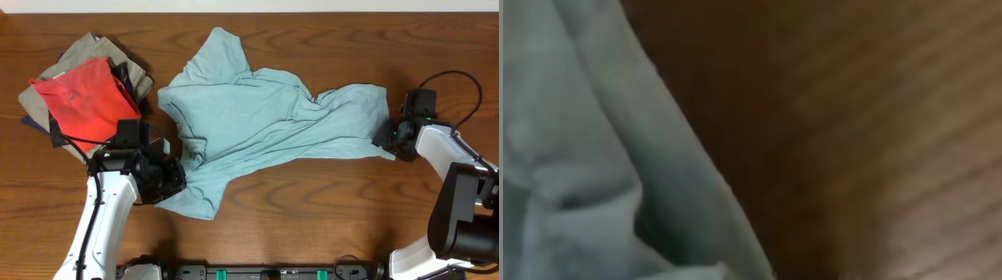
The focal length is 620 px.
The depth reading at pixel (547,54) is three inches.
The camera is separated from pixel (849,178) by four inches.
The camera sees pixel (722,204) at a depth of four inches.
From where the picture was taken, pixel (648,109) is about four inches away.
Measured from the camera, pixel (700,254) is four inches away.
